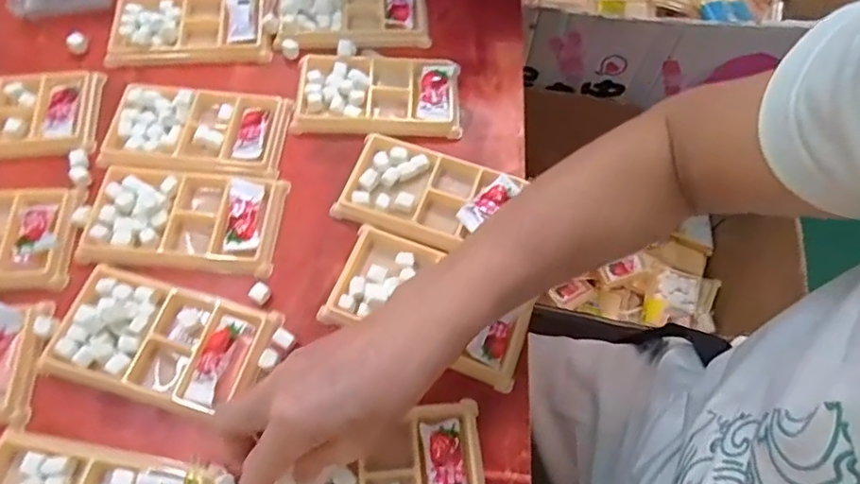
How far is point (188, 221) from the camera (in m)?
0.403
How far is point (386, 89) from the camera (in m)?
0.459
